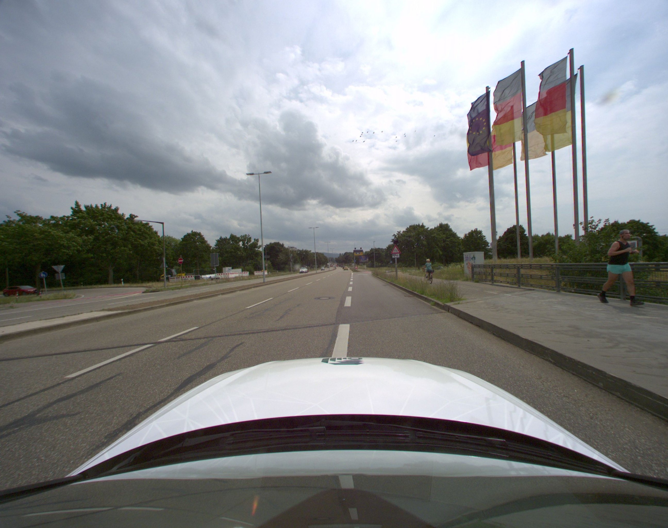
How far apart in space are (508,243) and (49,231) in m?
92.7

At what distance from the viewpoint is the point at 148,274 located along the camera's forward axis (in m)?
57.2

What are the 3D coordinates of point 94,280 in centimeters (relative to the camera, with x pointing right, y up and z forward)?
(-5207, -381, 5321)

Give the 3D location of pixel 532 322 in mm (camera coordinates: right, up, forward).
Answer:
(4103, -1262, 5300)

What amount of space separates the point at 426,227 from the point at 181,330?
70733 millimetres

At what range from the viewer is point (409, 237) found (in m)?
66.0

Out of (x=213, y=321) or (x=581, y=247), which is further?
(x=581, y=247)

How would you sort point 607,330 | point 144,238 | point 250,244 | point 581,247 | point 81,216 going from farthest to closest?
1. point 250,244
2. point 144,238
3. point 81,216
4. point 581,247
5. point 607,330

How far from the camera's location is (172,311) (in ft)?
30.5

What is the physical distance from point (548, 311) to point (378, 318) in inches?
166

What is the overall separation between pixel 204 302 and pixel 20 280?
223 ft

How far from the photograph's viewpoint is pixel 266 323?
22.4 feet

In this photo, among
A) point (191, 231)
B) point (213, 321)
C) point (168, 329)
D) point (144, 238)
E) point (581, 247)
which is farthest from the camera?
point (191, 231)

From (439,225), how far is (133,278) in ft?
263

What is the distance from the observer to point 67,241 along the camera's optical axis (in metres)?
30.7

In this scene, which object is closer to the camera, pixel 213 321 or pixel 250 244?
pixel 213 321

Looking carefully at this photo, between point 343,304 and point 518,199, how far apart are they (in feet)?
102

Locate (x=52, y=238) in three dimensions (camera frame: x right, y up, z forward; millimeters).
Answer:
(-32801, 2728, 28688)

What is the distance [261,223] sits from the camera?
23.2 meters

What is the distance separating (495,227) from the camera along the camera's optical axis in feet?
87.9

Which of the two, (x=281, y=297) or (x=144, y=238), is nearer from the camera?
(x=281, y=297)

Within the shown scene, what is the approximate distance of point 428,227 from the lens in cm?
6960

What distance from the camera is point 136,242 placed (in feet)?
150
